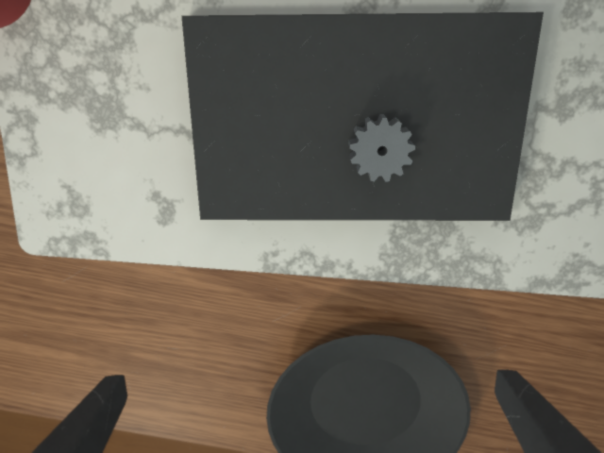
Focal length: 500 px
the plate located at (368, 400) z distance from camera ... 0.431 m.
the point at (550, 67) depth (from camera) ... 0.327 m.
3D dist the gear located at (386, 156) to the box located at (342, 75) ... 0.058 m.
